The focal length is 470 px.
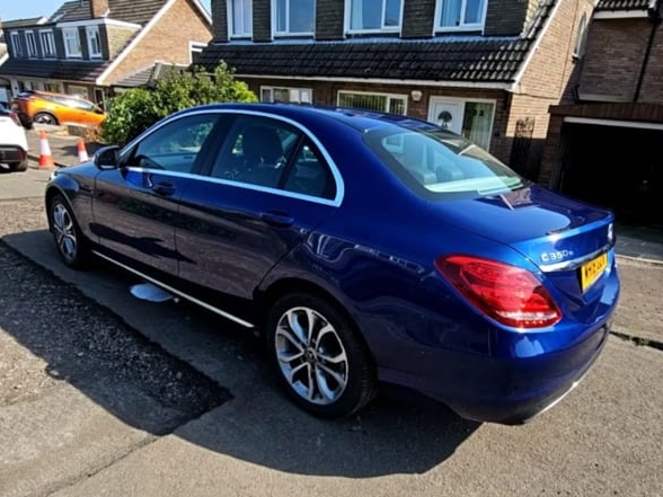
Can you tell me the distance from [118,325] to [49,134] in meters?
15.7

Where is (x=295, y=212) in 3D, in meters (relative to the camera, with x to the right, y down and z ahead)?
(-0.20, -0.20, 2.67)

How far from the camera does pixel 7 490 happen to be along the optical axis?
2159 mm

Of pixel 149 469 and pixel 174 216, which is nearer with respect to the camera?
pixel 149 469

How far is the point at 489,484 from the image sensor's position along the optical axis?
2334 millimetres

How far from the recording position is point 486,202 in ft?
8.25

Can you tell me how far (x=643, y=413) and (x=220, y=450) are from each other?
256cm

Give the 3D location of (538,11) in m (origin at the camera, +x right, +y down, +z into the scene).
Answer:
(4.33, -4.96, 9.91)

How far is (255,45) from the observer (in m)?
14.4

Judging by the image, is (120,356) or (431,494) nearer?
(431,494)

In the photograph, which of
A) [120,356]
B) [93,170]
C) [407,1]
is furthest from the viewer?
[407,1]

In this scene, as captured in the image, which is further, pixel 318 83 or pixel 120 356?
pixel 318 83

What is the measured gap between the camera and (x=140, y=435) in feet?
8.35

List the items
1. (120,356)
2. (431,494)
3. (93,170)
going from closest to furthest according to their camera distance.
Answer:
1. (431,494)
2. (120,356)
3. (93,170)

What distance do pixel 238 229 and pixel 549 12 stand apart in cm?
991

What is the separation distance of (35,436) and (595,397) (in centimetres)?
332

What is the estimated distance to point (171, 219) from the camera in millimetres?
3394

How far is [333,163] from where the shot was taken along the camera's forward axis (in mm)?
2648

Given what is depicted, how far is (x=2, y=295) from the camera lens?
404cm

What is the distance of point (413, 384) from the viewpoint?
232 centimetres

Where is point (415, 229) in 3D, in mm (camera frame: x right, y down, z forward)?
(403, -92, 2267)

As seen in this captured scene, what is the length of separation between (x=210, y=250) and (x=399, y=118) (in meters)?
1.60

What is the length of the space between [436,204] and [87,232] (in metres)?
3.42
